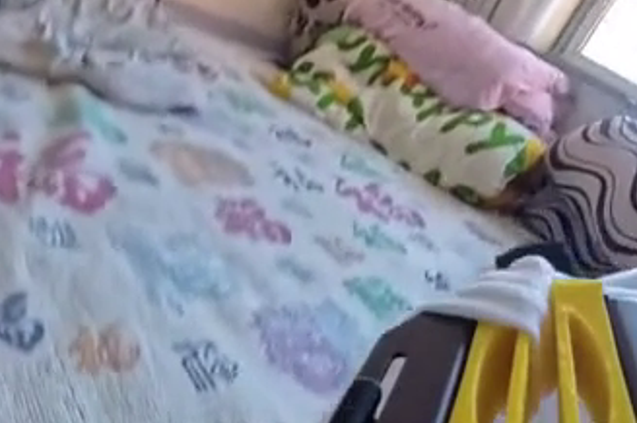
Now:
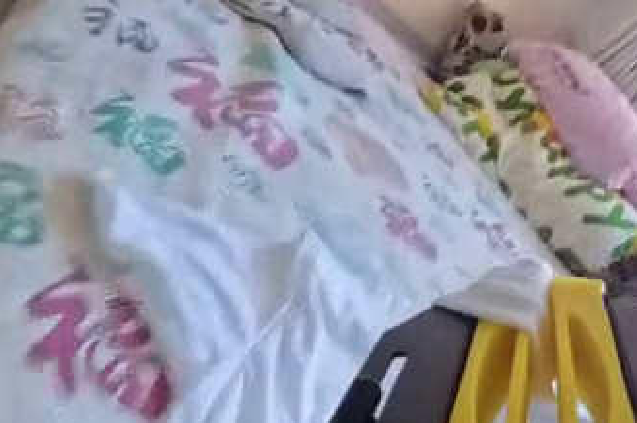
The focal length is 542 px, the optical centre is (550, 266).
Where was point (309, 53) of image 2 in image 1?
[122, 90]
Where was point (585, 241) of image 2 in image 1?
[474, 170]
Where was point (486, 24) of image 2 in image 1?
out of view
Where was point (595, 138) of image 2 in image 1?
[455, 67]
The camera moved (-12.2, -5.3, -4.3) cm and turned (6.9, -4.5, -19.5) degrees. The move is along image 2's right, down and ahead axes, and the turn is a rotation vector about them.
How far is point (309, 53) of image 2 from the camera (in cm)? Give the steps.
Match in image 1: (122, 90)
Lens distortion: too large to triangulate
Estimated depth ~ 89.7 cm
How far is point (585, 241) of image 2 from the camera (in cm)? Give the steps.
Match in image 1: (474, 170)
Lens distortion: small
Corrected for the turn = (474, 170) rotated by (-6.9, 4.5, 19.5) degrees = (542, 223)
Parallax in x = 542 - 585 = -43 px
Pixels from centre = 542 - 550 = -8 px
Depth = (focal length * move right - pixels from centre * move ahead) / parallax = (542 * (-12.2) - (-8) * (-4.3)) / (-43) = (-6612.4 - 34.4) / (-43) = -6646.8 / (-43) = 154.6 cm
